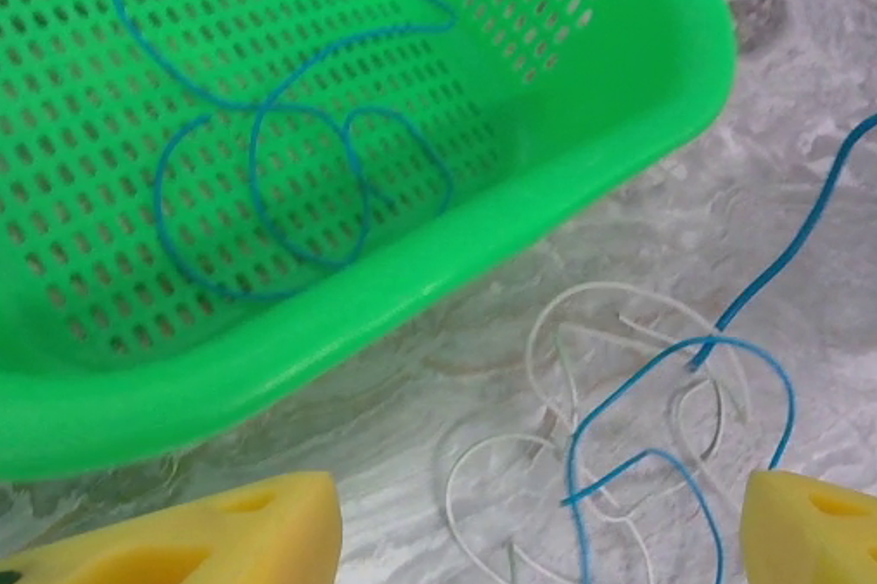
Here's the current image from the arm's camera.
Q: If the wrist turned the camera away from the green basket at (585, 59), would it be turning right or left?
A: left
Q: For the quickest grab of the green basket at (585, 59), should the gripper parked at the left or right edge of the picture be used?
A: right
